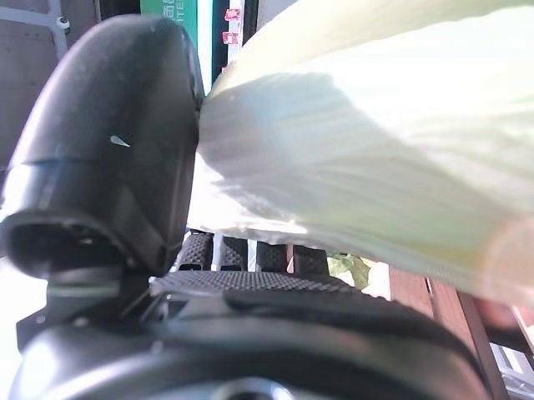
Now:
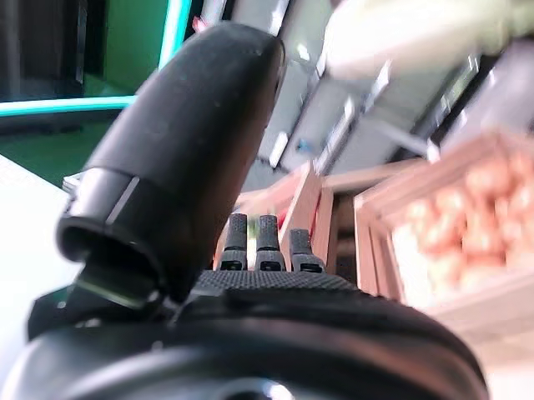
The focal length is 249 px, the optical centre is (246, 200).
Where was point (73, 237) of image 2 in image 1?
on the gripper
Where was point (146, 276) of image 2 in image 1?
on the gripper
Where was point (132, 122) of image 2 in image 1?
moved
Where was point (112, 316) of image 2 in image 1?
on the gripper
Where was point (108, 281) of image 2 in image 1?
on the gripper
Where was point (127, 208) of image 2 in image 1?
on the gripper
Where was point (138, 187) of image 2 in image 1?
on the gripper
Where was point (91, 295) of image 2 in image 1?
on the gripper
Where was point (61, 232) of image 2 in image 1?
on the gripper
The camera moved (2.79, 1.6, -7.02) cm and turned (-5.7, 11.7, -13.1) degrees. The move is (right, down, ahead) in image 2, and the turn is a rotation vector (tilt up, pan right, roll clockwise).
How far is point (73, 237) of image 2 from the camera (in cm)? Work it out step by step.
Match in image 1: it moves with the camera, so can't triangulate
Depth ≈ 5.2 cm
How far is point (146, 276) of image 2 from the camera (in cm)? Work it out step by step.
Match in image 1: it moves with the camera, so can't triangulate
Depth ≈ 5.3 cm
